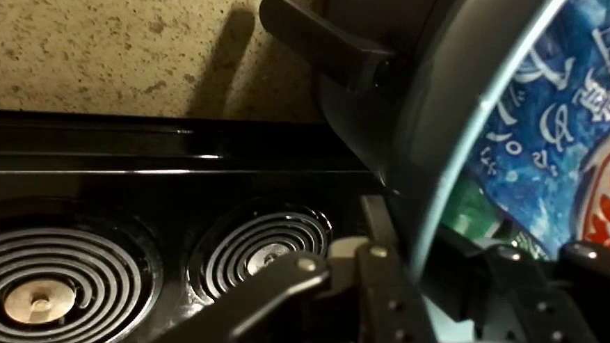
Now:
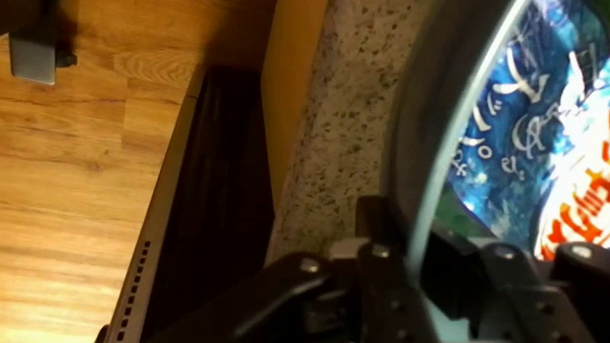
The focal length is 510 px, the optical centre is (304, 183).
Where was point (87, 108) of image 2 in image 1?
out of view
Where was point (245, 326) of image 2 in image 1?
on the gripper
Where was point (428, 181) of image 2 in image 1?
moved
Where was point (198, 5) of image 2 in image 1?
out of view
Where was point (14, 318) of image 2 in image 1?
out of view
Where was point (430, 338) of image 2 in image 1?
on the gripper
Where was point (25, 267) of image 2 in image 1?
out of view
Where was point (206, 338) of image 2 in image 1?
on the gripper
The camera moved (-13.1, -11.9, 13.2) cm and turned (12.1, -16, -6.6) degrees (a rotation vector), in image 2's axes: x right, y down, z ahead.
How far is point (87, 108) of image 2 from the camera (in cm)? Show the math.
Same point in image 1: out of view, so can't triangulate
Estimated depth ≈ 114.3 cm
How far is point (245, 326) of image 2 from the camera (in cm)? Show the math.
Same point in image 1: it moves with the camera, so can't triangulate
Estimated depth ≈ 9.9 cm
